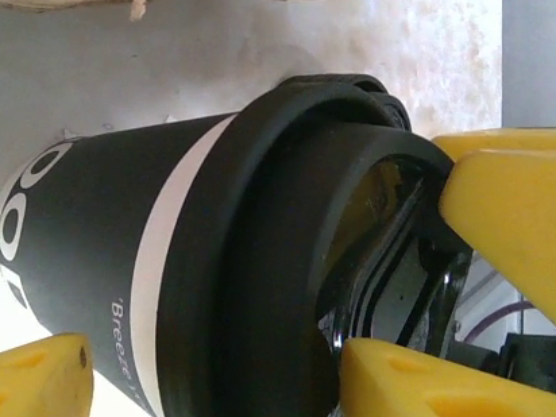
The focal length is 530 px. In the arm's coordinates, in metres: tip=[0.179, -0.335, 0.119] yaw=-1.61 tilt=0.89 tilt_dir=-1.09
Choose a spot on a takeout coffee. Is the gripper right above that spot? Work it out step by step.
Takeout coffee: pixel (99, 271)
Spot straight below the gripper: (215, 361)
Error right in the image ~ -0.006 m
Error up in the image ~ 0.013 m
Image right, in the arm's axes = (cos(yaw), sin(yaw)) = (cos(-1.61), sin(-1.61)) = (-0.039, -0.999)
Image up, in the arm's axes = (-sin(yaw), cos(yaw)) = (0.999, -0.039)
Move = error right * image right + error up * image up = -0.006 * (-0.039, -0.999) + 0.013 * (0.999, -0.039) = (0.013, 0.005) m
New position = tip + move = (0.179, -0.335) + (0.013, 0.005) = (0.192, -0.330) m
Distance to move = sqrt(0.013**2 + 0.005**2) = 0.014 m
Lined up (within 0.02 m)? 0.014 < 0.02, so yes
